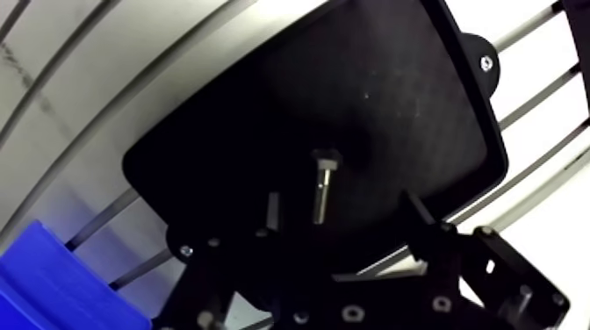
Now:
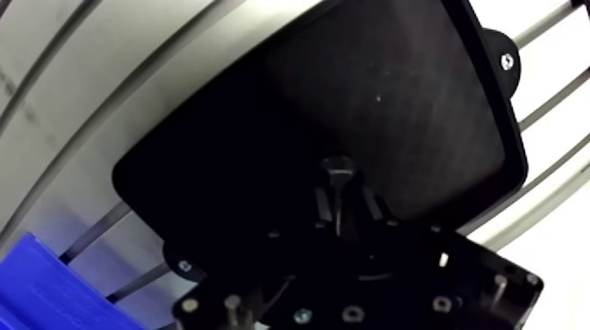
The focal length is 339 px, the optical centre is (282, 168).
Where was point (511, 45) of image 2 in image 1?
[490, 47]
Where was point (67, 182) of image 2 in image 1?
[77, 170]
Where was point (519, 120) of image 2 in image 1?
[499, 119]
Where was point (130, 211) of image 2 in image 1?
[138, 197]
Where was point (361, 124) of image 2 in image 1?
[350, 119]
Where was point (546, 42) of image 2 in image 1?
[526, 45]
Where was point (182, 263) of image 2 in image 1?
[183, 248]
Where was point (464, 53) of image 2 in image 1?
[445, 56]
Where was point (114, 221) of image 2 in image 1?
[121, 208]
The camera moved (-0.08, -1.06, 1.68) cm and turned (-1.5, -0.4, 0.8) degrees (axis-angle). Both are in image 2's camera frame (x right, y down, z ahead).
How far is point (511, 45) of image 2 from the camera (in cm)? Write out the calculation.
Match in image 1: (490, 47)
Lens distortion: too large to triangulate
Depth: about 13.9 cm
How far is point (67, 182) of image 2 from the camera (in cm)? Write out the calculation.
Match in image 1: (77, 170)
Lens distortion: too large to triangulate
Depth: about 18.3 cm
